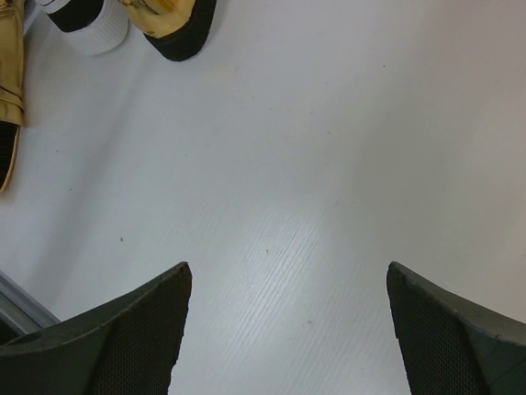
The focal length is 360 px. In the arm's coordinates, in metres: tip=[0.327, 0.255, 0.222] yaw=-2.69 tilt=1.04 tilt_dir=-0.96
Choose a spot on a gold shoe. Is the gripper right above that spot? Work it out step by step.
Gold shoe: at (174, 25)
Where the gripper would land: (348, 273)
Offset right in the picture ≈ -0.170 m
Offset up in the picture ≈ 0.267 m
Picture right, in the arm's axes = (cos(yaw), sin(yaw)) = (cos(-2.69), sin(-2.69)) = (-0.900, -0.436)
Picture up, in the arm's axes = (-sin(yaw), cos(yaw)) = (0.436, -0.900)
Move = offset right × picture right + offset up × picture up = -0.170 × (-0.900, -0.436) + 0.267 × (0.436, -0.900) = (0.269, -0.166) m
Goal = tip + move = (0.327, 0.255) + (0.269, -0.166) = (0.596, 0.089) m
Distance to move = √(0.269² + (-0.166)²) = 0.316 m
Lined up (within 0.02 m)? 0.316 ≥ 0.02, so no
